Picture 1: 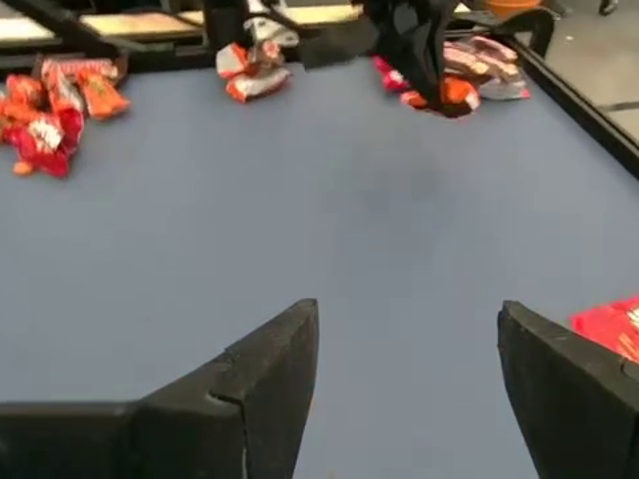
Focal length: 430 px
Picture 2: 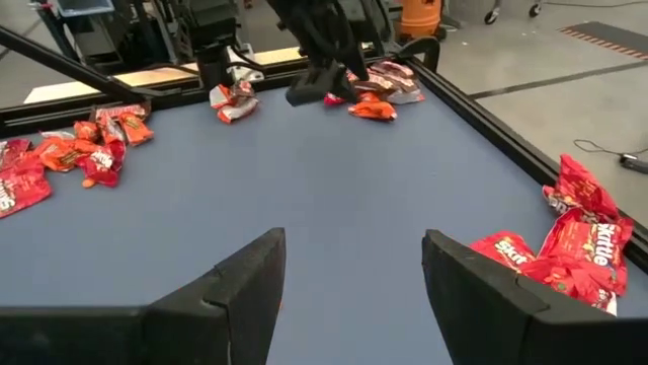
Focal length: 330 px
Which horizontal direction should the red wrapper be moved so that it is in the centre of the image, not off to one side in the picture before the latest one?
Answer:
right
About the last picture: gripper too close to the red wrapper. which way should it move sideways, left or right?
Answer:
left
